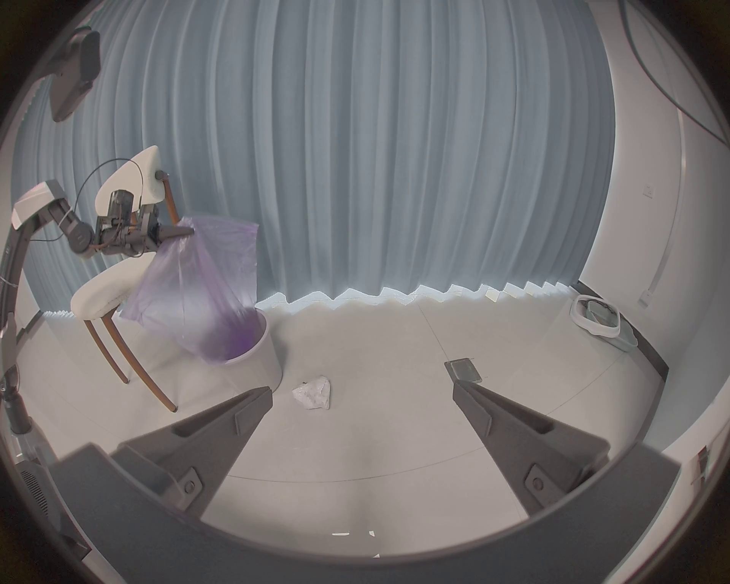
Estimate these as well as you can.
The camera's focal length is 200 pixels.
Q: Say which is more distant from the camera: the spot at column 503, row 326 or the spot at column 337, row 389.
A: Comparing how far the spot at column 503, row 326 and the spot at column 337, row 389 are from the camera, the farther is the spot at column 503, row 326.
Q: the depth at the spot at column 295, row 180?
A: From where the picture was taken, the spot at column 295, row 180 is about 70.0 cm away.
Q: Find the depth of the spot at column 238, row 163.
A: In camera coordinates, the spot at column 238, row 163 has a depth of 59.4 cm.
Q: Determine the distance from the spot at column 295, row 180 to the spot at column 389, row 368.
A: The spot at column 389, row 368 lies at a distance from the spot at column 295, row 180 of about 80.6 cm.
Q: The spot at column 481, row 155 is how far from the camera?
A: The z-distance from the camera to the spot at column 481, row 155 is 66.0 cm.
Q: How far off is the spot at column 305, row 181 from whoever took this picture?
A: From the lens, the spot at column 305, row 181 is about 72.7 cm away.
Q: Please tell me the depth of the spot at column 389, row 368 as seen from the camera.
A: The scene depth at the spot at column 389, row 368 is 67.2 cm.
